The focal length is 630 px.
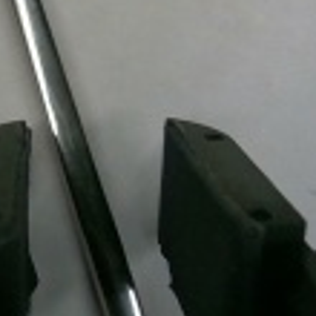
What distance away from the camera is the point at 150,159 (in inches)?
4.56

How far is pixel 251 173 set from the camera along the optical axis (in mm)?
83

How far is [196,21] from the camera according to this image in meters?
0.12

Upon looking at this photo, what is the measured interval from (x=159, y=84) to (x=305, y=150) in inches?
1.20

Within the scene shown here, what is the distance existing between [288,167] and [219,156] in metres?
0.04

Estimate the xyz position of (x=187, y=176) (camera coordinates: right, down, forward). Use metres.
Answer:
(0.004, 0.002, 0.087)

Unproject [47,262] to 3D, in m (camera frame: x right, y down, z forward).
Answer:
(-0.020, 0.019, 0.110)

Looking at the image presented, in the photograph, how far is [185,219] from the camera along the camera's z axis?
89 mm

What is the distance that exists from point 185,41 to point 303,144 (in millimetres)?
29

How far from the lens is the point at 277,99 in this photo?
12.3cm

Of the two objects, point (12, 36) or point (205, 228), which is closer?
point (205, 228)

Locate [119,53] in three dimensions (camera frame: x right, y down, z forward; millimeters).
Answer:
(-7, -19, 115)

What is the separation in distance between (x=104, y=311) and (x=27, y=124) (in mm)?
36

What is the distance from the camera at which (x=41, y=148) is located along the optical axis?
0.363ft

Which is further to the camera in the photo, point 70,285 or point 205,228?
point 70,285

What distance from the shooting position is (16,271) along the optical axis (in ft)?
0.22

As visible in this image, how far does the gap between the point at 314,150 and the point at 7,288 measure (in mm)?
74

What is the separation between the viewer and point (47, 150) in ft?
0.36

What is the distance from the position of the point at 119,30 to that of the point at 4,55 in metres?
0.02

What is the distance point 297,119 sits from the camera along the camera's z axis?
0.405ft
